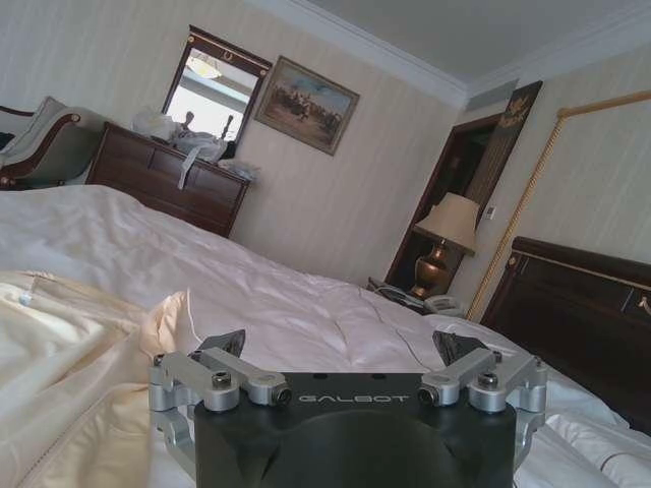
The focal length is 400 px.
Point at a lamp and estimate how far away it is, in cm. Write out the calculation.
Pixel: (451, 221)
Edges: (441, 280), (448, 193)
Apparent size = √((448 − 441)² + (280 − 193)²) = 87 px
Real size ≈ 58.2 cm
Distance = focal length × real size ÷ apparent size = 400 × 58.2 ÷ 87 = 267.6 cm
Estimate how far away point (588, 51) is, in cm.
236.0
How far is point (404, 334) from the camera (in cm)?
121.1
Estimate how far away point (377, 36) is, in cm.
359.7
